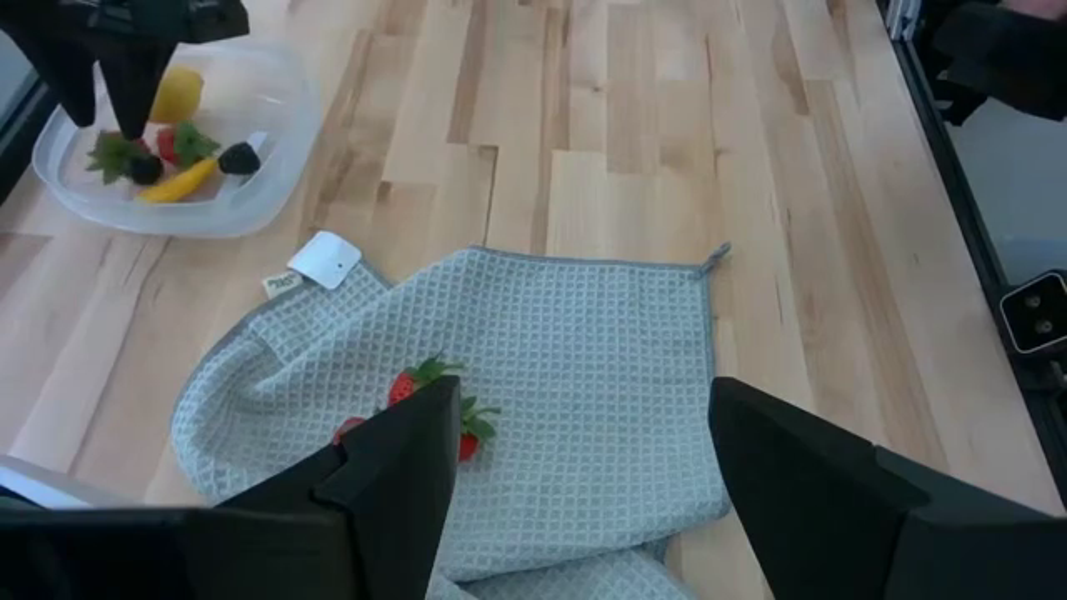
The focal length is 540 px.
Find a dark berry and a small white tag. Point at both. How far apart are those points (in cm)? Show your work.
Dark berry: at (239, 160), depth: about 39.2 cm
Small white tag: at (327, 257), depth: about 37.1 cm
Difference across the image: about 10.4 cm
Depth difference = 39.2 - 37.1 = 2.1 cm
Total distance = sqrt(difference across the image^2 + depth difference^2) = sqrt(10.4^2 + 2.1^2) = 10.6 cm
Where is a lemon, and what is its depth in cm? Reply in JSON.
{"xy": [175, 105], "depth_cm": 41.2}
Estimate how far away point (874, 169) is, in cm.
43.5
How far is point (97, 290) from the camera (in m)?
0.364
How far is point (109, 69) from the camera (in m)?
0.316
